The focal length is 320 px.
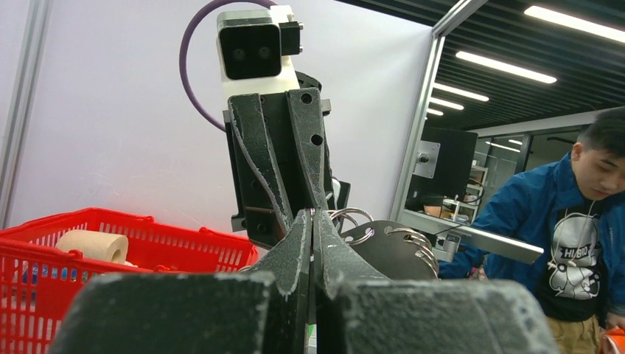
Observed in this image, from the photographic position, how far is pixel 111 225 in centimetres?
82.6

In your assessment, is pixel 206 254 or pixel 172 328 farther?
pixel 206 254

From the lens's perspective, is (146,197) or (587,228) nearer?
(146,197)

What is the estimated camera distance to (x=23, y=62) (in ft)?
2.603

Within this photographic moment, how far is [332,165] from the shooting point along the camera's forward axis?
884 mm

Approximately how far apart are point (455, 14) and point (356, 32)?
0.251 m

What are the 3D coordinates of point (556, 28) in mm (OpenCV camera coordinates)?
(2085, -1307, 2755)

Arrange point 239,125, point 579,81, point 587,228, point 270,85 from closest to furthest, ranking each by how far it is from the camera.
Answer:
1. point 239,125
2. point 270,85
3. point 587,228
4. point 579,81

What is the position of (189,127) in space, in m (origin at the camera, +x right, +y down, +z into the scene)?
(-0.344, -0.136, 0.854)

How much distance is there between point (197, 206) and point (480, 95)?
477.1 cm

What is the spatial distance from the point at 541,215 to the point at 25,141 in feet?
4.865

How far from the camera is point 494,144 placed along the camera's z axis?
5.313 metres

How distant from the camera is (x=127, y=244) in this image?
79.8cm

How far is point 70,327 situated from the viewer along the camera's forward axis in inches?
1.20

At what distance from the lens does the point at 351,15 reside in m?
0.863

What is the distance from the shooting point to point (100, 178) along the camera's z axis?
2.786 feet

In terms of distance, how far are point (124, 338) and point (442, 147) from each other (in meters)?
1.071

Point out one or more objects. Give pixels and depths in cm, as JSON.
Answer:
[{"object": "person", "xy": [582, 221], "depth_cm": 93.5}, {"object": "red basket", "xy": [110, 221], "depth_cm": 82.4}]
